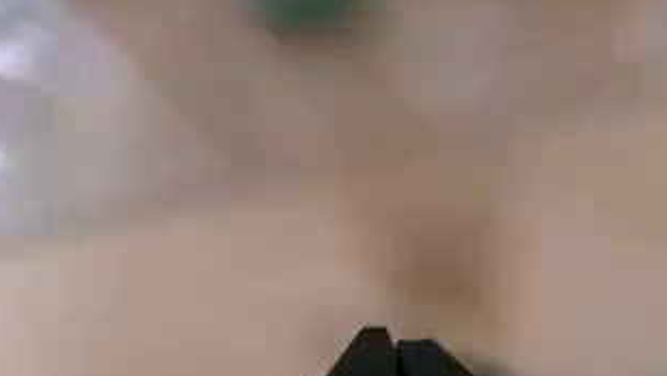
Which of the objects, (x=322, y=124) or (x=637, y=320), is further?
(x=322, y=124)

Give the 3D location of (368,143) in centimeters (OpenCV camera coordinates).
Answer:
(0.9, -1.1, 17.7)

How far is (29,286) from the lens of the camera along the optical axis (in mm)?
186

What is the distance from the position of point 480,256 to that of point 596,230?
0.026 metres

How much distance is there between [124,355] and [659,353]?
122 mm

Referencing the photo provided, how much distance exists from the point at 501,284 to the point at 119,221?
101 mm

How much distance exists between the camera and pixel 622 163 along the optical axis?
15.7cm

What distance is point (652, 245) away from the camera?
14.8 cm

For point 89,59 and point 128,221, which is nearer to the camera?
point 128,221

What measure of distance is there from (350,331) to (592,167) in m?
0.066

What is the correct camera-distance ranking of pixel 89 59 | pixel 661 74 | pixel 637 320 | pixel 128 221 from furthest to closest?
pixel 89 59, pixel 128 221, pixel 661 74, pixel 637 320

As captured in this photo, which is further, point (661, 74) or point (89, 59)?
point (89, 59)

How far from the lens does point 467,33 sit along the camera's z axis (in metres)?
0.183

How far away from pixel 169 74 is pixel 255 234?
59 mm

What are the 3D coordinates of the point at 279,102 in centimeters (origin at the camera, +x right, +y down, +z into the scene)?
(-1.4, -2.2, 18.9)

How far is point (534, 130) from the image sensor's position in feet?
0.546

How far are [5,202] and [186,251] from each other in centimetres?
6.2

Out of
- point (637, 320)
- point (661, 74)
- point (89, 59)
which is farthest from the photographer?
point (89, 59)

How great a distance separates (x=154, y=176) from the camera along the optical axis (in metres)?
0.190

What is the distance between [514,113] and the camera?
170mm

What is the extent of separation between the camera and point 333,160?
17.7 cm

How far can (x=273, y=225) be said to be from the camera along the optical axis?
0.571 feet

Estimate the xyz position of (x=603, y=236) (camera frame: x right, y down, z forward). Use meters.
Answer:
(0.059, 0.011, 0.152)
